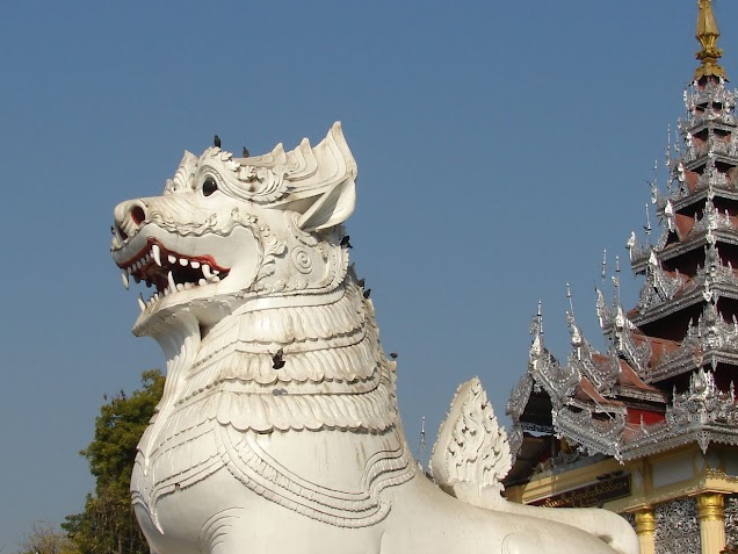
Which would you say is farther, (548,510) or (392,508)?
(548,510)

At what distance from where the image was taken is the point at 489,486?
6.54 m

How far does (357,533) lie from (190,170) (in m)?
1.77

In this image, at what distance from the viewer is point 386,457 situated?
5.69 meters

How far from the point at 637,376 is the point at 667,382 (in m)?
0.67

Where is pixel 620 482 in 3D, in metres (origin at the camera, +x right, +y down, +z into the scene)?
(4.13, 3.38, 22.73)

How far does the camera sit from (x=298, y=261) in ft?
19.2

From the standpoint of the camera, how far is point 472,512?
6.01m

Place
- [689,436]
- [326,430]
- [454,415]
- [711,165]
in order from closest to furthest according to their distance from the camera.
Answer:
1. [326,430]
2. [454,415]
3. [689,436]
4. [711,165]

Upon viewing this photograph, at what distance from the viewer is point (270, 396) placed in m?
5.52

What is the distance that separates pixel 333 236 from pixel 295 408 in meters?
0.93

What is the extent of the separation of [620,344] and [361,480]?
19712 millimetres

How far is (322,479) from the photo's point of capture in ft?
17.8

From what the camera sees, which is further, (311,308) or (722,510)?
(722,510)

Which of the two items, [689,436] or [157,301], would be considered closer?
[157,301]

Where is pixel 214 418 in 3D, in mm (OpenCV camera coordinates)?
(-619, 565, 5479)

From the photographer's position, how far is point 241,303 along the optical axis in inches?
228

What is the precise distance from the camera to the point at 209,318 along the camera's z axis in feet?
19.3

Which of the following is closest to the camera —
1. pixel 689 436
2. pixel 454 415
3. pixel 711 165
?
pixel 454 415

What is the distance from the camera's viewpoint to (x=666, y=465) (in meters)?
21.8

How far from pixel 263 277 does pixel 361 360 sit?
0.54m

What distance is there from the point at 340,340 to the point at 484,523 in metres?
1.02

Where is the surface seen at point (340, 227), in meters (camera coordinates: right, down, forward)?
(-0.13, -0.22, 6.13)
